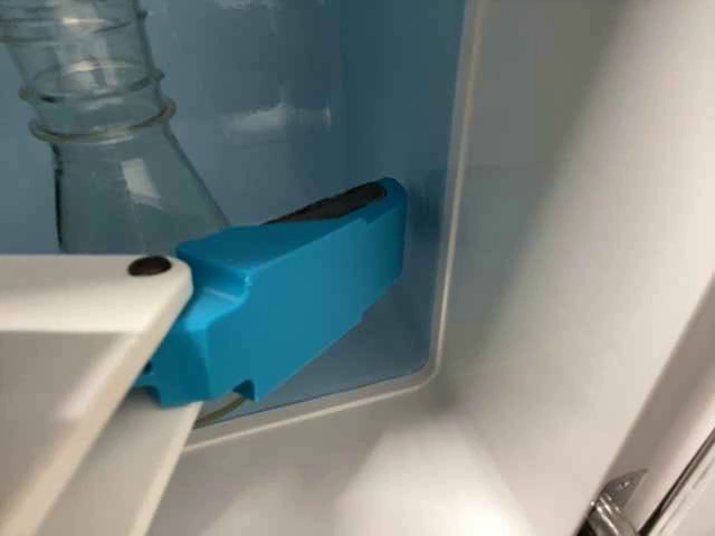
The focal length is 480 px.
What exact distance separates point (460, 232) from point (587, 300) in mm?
49

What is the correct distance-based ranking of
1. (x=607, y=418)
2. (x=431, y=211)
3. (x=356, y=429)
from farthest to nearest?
(x=356, y=429) > (x=431, y=211) > (x=607, y=418)

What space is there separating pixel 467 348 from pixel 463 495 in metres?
0.049

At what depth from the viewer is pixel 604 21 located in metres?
0.087

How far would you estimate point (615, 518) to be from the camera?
12.7 cm

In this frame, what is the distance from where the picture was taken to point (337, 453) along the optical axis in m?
0.177

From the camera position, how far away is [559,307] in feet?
0.383

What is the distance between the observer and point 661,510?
12.0 cm

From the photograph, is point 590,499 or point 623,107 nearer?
point 623,107

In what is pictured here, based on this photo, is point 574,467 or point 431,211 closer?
point 574,467

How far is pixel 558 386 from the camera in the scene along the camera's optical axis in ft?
0.407

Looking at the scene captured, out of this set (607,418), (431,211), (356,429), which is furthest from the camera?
(356,429)

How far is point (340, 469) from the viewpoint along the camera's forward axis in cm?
17.3

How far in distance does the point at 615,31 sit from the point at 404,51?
0.082 meters

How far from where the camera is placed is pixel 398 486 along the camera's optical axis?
0.168 m

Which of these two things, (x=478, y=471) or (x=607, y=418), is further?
(x=478, y=471)

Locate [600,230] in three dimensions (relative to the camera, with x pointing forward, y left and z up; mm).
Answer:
(100, -50, 8)

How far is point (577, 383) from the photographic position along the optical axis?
0.386 ft

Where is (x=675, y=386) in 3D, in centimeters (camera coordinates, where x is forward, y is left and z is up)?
(9.8, -6.4, -2.4)

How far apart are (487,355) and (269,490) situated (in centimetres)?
8.7

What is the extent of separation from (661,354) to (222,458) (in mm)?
144

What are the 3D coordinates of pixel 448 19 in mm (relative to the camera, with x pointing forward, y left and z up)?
(129, -25, 66)
